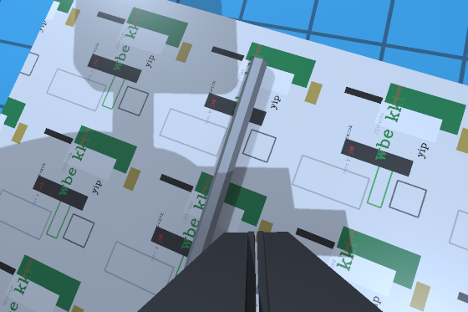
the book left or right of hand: right
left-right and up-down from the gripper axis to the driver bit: 1.0 cm left and 2.2 cm up
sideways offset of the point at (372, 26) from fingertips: 5.4 cm right
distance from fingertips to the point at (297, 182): 2.6 cm
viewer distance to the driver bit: 11.5 cm
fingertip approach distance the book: 1.9 cm
